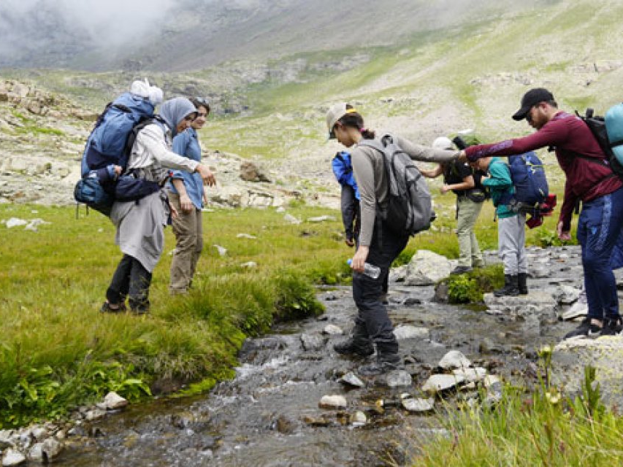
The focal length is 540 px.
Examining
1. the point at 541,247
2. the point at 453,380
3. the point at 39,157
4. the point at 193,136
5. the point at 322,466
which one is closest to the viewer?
the point at 322,466

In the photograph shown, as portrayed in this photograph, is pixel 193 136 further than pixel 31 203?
No

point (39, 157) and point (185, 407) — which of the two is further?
point (39, 157)

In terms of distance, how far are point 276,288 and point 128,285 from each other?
8.22 ft

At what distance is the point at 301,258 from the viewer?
48.3 ft

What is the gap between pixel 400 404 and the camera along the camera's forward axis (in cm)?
511

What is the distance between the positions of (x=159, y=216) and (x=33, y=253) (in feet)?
32.6

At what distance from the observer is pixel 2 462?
177 inches

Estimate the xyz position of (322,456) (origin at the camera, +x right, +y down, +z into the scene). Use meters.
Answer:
(0.09, 1.76, 4.25)

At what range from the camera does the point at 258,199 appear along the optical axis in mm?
37704

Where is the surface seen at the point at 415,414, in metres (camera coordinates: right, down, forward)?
(0.95, 1.65, 4.85)

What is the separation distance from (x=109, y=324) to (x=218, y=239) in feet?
38.8

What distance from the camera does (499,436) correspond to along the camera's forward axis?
2897 millimetres

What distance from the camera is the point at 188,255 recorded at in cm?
880

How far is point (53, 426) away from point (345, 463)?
2750 mm

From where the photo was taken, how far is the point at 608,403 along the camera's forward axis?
146 inches

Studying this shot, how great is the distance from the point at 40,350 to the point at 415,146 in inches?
182

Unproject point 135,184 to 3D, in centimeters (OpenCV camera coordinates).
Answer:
(-223, -62, 706)

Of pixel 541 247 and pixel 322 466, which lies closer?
pixel 322 466

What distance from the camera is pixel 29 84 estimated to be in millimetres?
72197

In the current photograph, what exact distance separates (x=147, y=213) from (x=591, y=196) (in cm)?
561

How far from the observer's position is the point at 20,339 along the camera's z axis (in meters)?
5.70

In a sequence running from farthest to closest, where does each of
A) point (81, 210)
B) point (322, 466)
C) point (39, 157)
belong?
point (39, 157)
point (81, 210)
point (322, 466)
